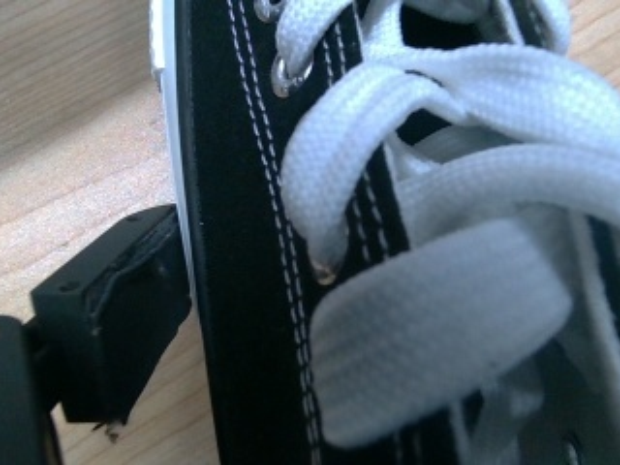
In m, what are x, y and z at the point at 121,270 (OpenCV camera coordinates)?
(-0.034, 0.007, 0.077)

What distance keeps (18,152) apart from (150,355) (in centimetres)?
7.4

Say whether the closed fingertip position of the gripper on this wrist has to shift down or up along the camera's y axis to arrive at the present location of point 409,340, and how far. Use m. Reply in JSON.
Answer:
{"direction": "down", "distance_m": 0.018}

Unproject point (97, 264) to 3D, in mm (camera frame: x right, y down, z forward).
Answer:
(-38, 6, 77)

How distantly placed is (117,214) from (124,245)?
38 millimetres

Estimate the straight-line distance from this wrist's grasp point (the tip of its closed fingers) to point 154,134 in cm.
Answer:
5.9

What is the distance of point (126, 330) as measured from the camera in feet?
0.251

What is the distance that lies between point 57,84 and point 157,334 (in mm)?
78

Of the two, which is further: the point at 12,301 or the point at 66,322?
the point at 12,301

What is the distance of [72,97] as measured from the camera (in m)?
0.118

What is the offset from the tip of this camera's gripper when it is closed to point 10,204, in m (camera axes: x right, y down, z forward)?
(-0.091, -0.003, 0.010)

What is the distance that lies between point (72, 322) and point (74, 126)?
6.9 centimetres

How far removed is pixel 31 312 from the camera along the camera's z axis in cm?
11.6

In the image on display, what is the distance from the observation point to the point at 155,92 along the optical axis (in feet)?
0.386

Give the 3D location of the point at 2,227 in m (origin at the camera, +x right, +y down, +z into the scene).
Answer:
(-0.082, -0.001, 0.117)

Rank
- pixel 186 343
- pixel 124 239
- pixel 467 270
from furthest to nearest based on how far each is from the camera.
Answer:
pixel 186 343 > pixel 124 239 > pixel 467 270

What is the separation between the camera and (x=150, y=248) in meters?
0.085

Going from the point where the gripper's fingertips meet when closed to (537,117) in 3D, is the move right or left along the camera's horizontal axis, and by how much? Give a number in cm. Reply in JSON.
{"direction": "right", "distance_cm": 2.0}

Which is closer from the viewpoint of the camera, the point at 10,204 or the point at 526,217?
the point at 526,217

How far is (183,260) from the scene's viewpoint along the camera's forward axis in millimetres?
95

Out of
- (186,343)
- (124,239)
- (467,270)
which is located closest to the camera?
(467,270)

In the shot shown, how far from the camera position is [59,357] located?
70 millimetres

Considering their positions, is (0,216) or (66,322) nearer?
(66,322)

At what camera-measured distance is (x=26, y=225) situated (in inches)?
4.60

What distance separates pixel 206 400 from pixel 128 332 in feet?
0.157

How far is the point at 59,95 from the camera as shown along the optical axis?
118 mm
